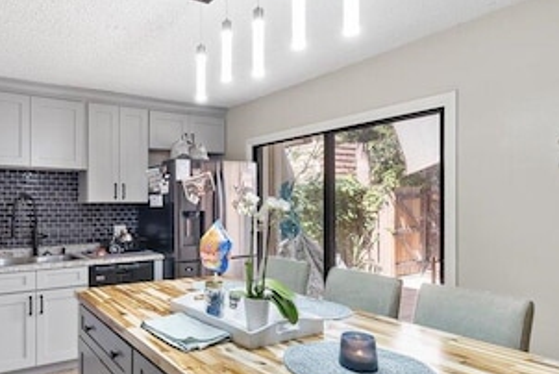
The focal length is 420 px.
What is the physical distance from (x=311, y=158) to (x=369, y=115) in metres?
0.70

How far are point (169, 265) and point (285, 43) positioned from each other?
2077 millimetres

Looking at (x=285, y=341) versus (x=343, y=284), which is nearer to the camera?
(x=285, y=341)

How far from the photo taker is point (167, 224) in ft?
12.3

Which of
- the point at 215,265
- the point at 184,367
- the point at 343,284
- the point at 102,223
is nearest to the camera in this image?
the point at 184,367

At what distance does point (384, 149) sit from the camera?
341 centimetres

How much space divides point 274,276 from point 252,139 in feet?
6.44

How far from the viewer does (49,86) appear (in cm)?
329

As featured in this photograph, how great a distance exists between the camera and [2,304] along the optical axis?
269cm

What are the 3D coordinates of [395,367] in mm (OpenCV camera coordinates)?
(306, 525, 1296)

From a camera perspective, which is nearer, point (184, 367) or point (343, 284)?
point (184, 367)

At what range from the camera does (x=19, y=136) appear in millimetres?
3125

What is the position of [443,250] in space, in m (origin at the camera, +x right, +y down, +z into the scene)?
(0.93, 0.42, 2.92)

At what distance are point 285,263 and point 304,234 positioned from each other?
1345mm

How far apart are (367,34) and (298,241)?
1.74 m

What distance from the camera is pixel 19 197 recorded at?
130 inches

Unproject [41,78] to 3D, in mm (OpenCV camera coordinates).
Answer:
(-1914, -873, 3116)

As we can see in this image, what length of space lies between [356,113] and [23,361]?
311 cm

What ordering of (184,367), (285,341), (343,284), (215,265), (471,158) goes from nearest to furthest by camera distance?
(184,367) → (285,341) → (215,265) → (343,284) → (471,158)

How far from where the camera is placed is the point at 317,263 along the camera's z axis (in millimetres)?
3741

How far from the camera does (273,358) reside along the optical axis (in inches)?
50.7

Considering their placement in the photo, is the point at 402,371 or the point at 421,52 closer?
the point at 402,371

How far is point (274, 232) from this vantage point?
13.3ft
